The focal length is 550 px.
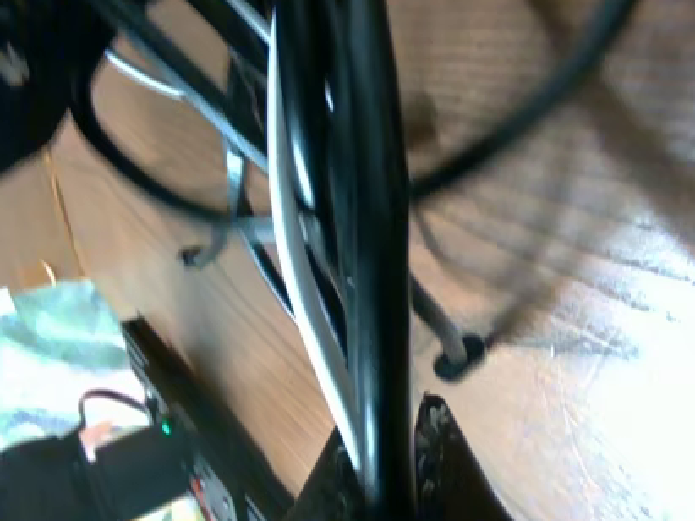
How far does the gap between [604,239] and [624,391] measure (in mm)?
37

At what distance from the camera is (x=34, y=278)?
0.89 m

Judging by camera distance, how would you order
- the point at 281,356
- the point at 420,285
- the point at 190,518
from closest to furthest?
the point at 420,285, the point at 281,356, the point at 190,518

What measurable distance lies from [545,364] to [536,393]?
0.43 inches

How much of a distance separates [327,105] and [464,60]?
0.240 feet

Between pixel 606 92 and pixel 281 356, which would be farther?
pixel 281 356

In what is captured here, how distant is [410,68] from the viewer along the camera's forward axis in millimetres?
154

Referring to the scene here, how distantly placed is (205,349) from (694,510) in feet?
1.17

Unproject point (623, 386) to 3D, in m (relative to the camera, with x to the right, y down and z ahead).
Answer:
(0.065, 0.030, 0.125)

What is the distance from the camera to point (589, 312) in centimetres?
12.7

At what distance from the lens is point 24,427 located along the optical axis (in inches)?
36.52

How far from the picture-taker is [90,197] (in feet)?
2.13

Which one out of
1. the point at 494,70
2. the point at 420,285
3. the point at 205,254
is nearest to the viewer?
the point at 494,70

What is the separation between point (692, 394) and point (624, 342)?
1.7cm

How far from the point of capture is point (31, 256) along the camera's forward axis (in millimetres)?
882

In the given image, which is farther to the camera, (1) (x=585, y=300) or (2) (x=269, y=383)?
(2) (x=269, y=383)

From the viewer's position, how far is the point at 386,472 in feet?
0.23

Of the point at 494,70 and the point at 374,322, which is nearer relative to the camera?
the point at 374,322

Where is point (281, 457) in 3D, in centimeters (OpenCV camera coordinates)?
(-4.0, 12.3, 34.6)

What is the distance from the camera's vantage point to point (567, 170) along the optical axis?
4.77 inches

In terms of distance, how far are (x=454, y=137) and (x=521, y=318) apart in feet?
0.17

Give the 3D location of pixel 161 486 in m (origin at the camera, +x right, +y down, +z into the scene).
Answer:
(-0.139, 0.169, 0.422)

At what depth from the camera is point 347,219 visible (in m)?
0.07
